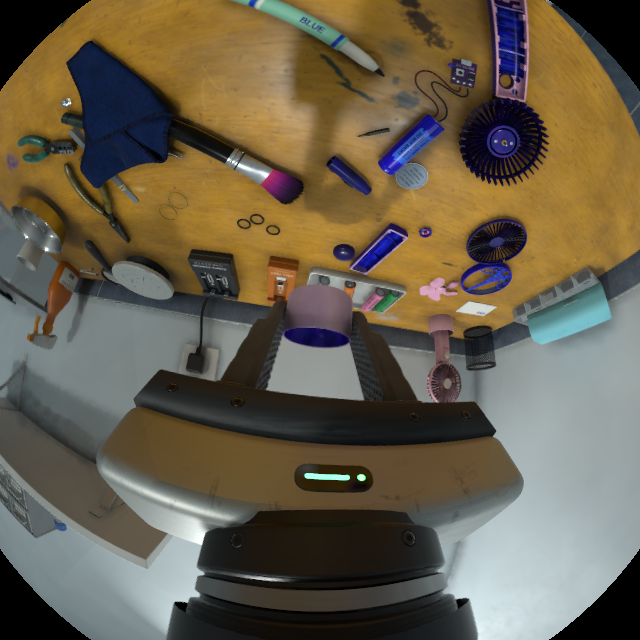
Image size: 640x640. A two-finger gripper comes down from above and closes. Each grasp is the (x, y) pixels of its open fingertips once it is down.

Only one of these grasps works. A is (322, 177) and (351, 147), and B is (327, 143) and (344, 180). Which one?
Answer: A

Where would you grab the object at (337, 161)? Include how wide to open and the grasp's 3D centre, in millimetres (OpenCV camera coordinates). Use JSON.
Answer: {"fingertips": [[338, 183], [364, 162]], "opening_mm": 35, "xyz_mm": [29, -136, 190]}

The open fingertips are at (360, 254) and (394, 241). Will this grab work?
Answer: No

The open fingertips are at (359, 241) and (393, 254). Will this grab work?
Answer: Yes

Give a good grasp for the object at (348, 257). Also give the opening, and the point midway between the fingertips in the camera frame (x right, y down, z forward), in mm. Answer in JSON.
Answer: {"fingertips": [[360, 240], [390, 256]], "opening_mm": 52, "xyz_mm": [72, -92, 291]}

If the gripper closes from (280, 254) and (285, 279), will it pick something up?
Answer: Yes

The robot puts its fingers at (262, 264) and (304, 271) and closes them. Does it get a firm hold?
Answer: Yes

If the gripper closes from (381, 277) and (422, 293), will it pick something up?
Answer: No

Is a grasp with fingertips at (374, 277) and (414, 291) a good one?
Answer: No

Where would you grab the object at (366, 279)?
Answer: [[361, 291], [398, 303]]

